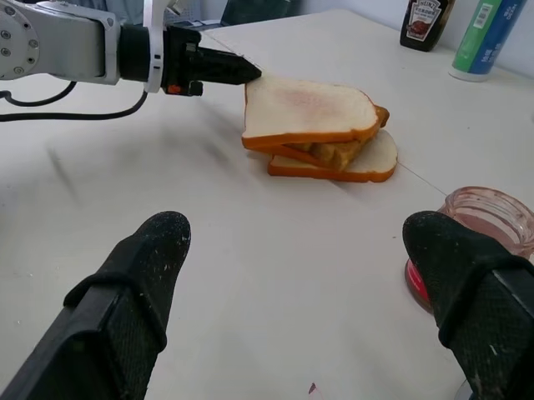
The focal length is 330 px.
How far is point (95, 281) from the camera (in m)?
0.066
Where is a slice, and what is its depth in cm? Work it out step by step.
Pixel: (292, 112)
Opposite edges: (245, 113), (372, 103)
Size in pixels = √((372 - 245)² + (113 - 103)²) = 127 px
Physical size ≈ 13.2 cm
Depth = focal length · physical size / size in pixels = 330 · 13.2 / 127 = 34.3 cm
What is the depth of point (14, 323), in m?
0.215
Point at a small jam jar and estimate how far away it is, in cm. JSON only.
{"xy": [488, 212], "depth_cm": 19.9}
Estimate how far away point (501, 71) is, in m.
0.568
